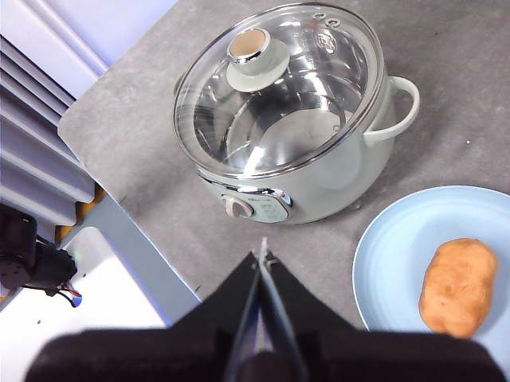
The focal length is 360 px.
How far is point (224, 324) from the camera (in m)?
0.08
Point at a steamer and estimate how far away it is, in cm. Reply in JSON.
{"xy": [318, 171], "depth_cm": 35.0}
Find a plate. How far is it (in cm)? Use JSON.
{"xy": [390, 247], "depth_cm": 39.3}
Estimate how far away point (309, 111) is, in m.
0.51
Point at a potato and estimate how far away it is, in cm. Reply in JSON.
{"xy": [459, 286], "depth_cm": 31.0}
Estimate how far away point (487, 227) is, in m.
0.37
